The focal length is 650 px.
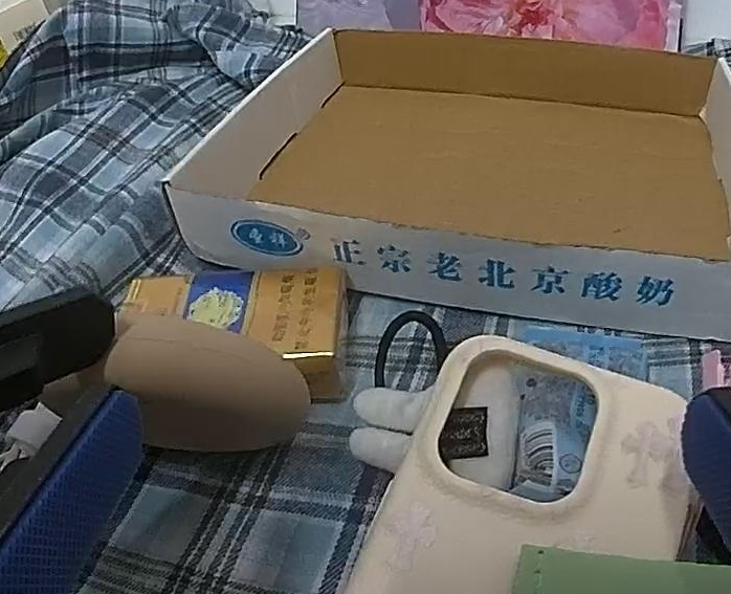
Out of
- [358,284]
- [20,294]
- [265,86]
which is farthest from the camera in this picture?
[265,86]

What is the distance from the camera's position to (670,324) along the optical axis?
21.4 cm

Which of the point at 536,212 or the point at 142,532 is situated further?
the point at 536,212

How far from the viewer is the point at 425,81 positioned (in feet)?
1.24

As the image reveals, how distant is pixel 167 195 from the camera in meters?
0.26

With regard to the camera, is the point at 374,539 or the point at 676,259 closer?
the point at 374,539

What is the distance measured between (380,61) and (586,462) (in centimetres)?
29.9

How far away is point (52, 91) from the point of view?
0.44 metres

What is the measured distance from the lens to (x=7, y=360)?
0.372 feet

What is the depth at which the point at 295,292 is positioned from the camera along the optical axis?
23.3 cm

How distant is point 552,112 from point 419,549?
0.28m

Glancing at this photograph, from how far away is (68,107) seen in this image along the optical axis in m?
0.43

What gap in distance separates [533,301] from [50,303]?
16.3cm

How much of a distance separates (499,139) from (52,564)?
30.5 centimetres

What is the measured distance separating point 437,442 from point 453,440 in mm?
11

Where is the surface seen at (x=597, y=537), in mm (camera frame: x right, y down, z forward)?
(53, 58, 137)

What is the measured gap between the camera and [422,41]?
0.36 m

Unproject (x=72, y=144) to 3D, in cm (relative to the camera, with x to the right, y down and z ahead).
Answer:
(-18.6, -9.0, 36.9)

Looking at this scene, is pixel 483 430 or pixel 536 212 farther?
pixel 536 212

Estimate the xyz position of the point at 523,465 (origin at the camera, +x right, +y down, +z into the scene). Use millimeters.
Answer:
(40, 44, 159)

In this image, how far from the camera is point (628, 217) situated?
0.894 ft

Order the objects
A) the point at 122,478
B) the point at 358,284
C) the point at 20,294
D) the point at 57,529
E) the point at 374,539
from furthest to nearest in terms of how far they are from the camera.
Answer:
the point at 20,294 > the point at 358,284 > the point at 374,539 > the point at 122,478 > the point at 57,529
